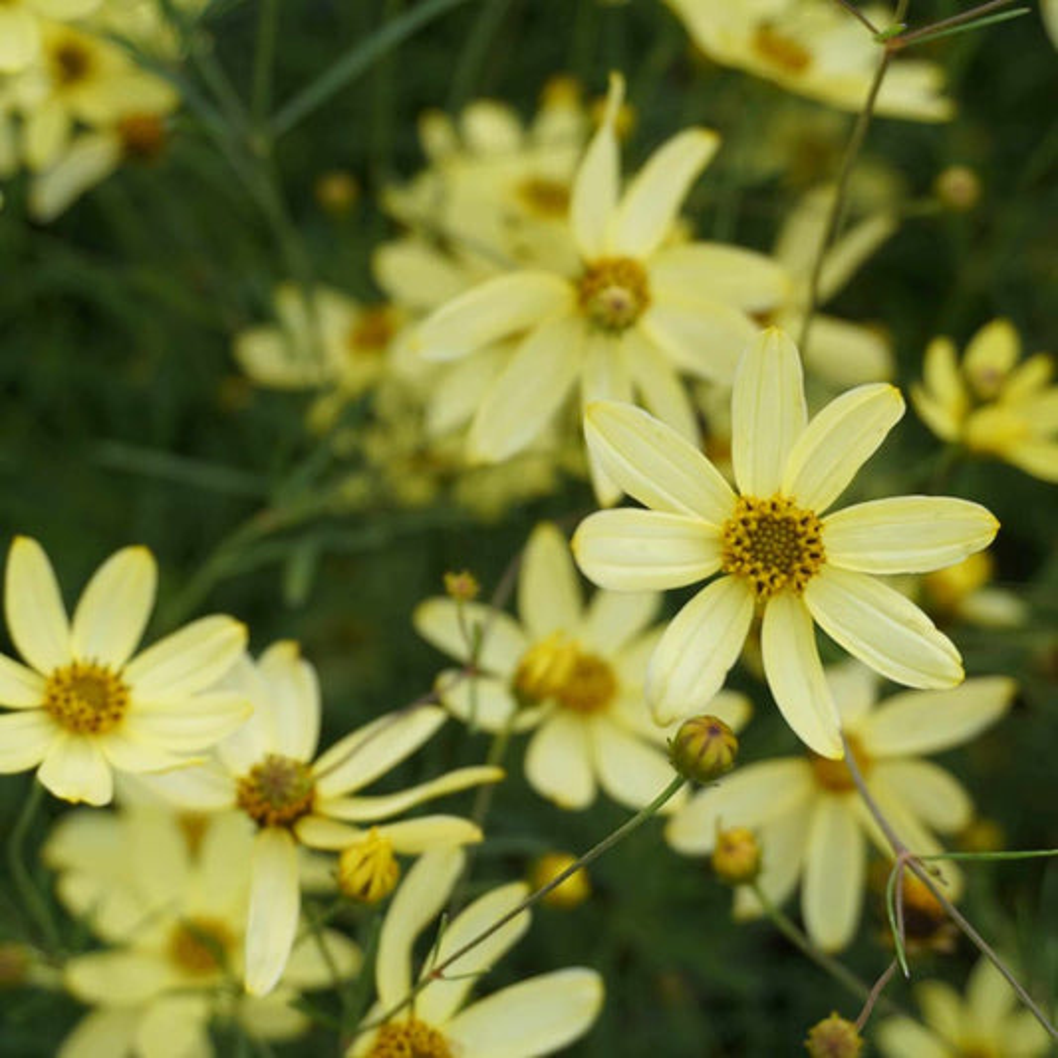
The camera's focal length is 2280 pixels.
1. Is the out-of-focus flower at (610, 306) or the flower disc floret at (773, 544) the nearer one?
The flower disc floret
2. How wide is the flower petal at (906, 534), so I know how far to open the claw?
0.007m
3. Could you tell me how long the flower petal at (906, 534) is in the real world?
0.016m
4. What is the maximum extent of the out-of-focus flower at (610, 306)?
0.042m
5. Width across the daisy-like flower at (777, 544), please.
0.040m
